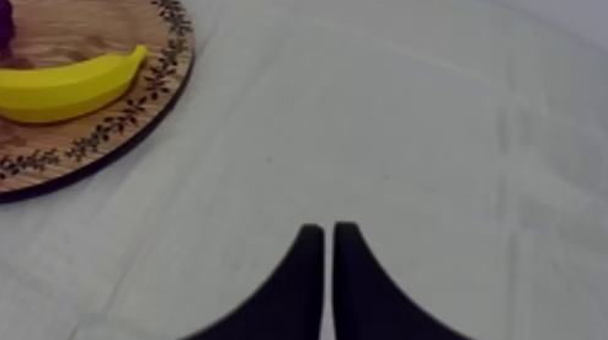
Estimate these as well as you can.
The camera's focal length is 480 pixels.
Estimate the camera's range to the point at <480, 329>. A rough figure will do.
0.28 metres
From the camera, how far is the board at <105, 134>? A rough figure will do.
0.33 metres
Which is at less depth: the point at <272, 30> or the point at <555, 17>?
the point at <272, 30>
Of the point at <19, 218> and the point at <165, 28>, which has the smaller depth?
the point at <19, 218>
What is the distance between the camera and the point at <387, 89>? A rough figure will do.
0.42 metres
